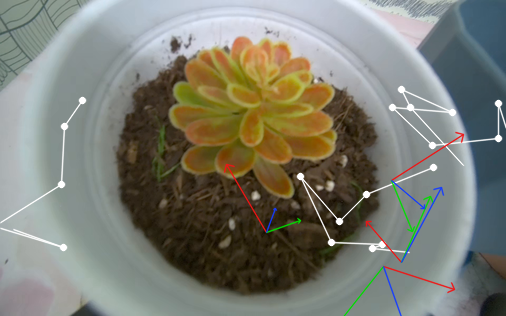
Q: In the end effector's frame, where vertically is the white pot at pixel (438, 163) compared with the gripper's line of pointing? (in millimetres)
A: up: 58
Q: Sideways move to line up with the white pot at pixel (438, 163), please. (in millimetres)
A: right: 65
